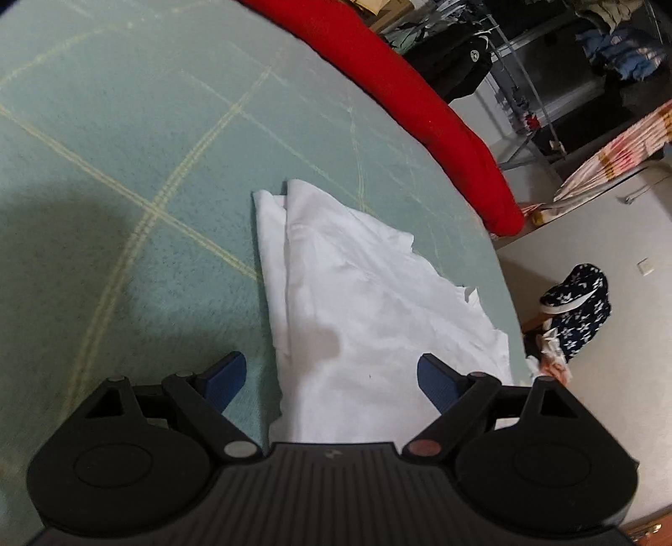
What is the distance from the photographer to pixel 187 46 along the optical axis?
0.619 ft

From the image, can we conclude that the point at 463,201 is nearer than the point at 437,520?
No

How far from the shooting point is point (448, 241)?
1.559 ft

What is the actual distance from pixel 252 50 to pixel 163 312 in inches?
12.41

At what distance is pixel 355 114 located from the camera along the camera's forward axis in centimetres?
41.0

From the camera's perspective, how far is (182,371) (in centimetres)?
11.0

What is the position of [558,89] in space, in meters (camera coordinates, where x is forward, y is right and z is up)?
(1.861, 2.029, 1.736)

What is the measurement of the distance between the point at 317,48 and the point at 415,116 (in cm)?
26.8

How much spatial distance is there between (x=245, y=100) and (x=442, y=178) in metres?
0.583

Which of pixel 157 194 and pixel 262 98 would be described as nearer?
pixel 157 194

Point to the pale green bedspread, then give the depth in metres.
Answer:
[125,167], 0.119 metres

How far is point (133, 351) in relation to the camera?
9.7 cm

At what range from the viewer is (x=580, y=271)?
44.50 inches

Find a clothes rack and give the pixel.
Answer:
(524,84)

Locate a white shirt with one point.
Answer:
(370, 303)

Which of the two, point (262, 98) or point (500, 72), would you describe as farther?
point (500, 72)

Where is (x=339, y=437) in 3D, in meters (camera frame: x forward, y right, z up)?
(0.140, 0.002, -0.077)

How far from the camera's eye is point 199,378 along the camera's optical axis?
0.310ft

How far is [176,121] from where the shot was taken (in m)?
0.155

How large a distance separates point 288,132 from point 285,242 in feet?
0.412
